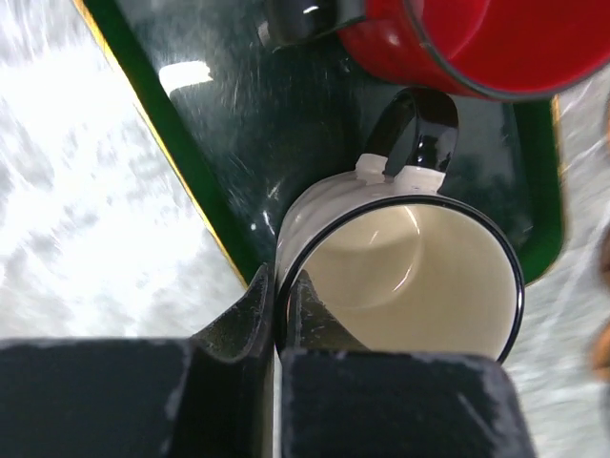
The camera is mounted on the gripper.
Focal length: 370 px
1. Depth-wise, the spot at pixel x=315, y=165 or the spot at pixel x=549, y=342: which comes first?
The spot at pixel x=315, y=165.
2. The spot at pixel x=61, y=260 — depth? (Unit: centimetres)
Approx. 19.8 cm.
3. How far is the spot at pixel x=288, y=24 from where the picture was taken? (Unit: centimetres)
Approx. 10.4 cm.
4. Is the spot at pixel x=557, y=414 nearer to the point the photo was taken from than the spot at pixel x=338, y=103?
No.
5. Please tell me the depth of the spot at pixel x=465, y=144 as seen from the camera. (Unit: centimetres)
Approx. 20.6 cm.
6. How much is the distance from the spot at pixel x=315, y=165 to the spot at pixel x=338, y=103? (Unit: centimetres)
Approx. 3.3 cm.
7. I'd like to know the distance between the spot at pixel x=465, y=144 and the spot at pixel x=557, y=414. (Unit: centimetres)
Approx. 27.1 cm.
